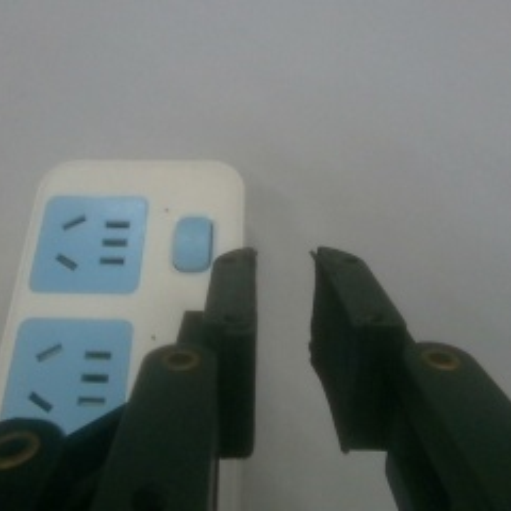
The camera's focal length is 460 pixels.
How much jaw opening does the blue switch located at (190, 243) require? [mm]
Approx. 12mm

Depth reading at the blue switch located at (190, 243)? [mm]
Approx. 138mm

